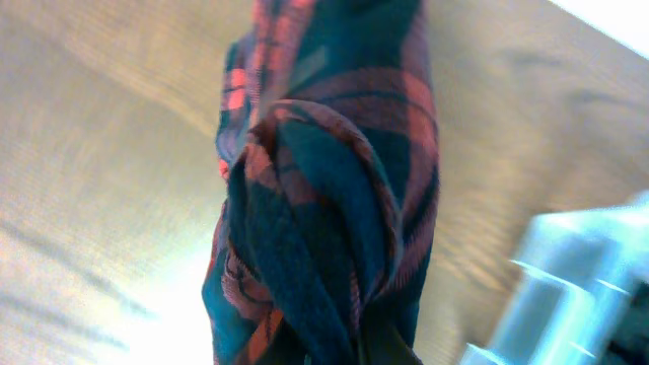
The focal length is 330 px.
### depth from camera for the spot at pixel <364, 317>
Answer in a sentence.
In this image, the depth of the spot at pixel <364, 317> is roughly 6.9 cm.

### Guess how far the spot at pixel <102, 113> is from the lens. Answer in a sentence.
The spot at pixel <102, 113> appears at a camera distance of 34.6 cm.

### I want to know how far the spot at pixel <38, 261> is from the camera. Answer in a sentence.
The spot at pixel <38, 261> appears at a camera distance of 33.3 cm.

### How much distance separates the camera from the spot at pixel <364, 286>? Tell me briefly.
The spot at pixel <364, 286> sits 7.3 cm from the camera.

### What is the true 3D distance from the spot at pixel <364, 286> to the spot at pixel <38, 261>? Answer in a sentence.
The spot at pixel <38, 261> lies at a distance from the spot at pixel <364, 286> of about 40.4 cm.

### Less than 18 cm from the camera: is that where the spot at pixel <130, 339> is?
No

